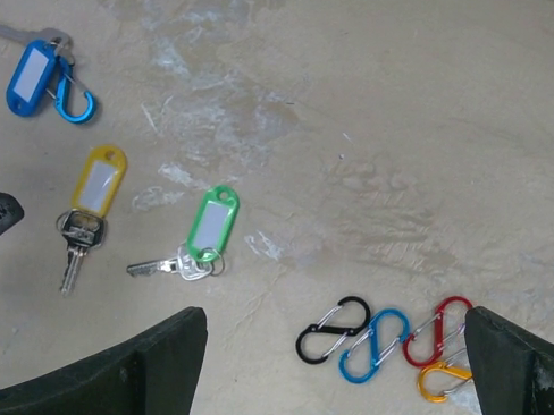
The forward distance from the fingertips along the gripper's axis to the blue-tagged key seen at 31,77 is 7in.
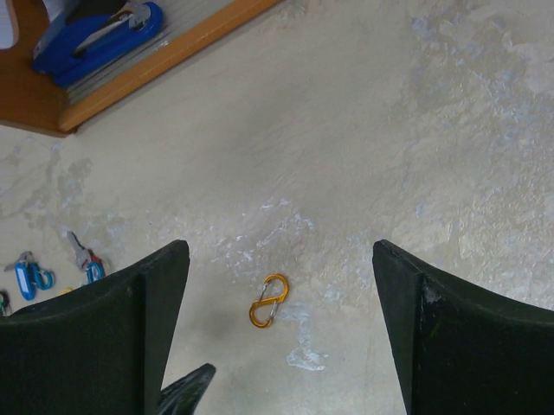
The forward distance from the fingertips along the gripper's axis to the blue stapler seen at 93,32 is 10in.
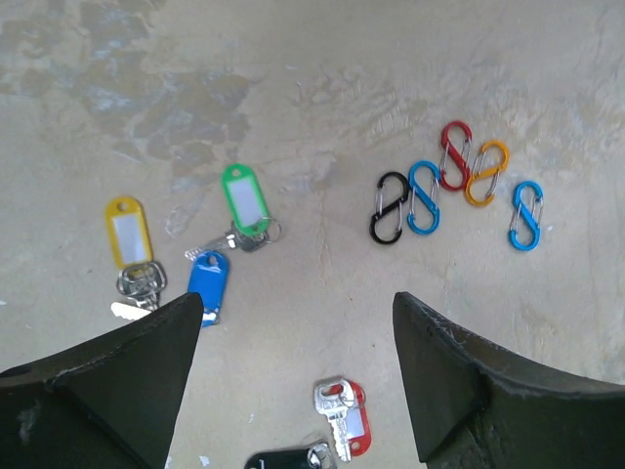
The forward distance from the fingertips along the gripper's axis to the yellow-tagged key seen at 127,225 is 3in.
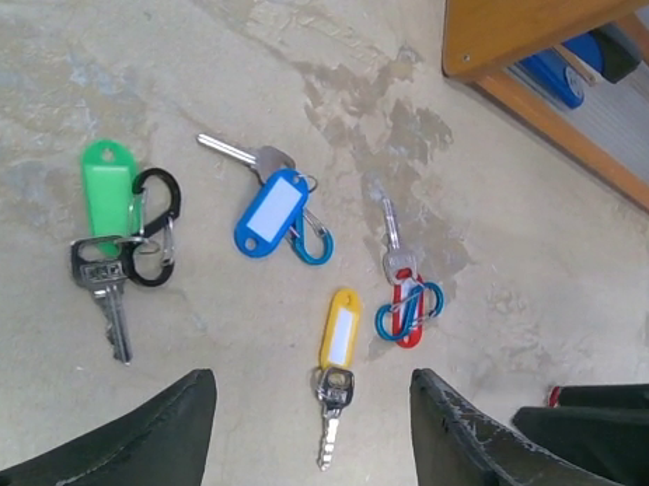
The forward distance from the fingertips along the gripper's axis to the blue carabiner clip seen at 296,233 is 5in.
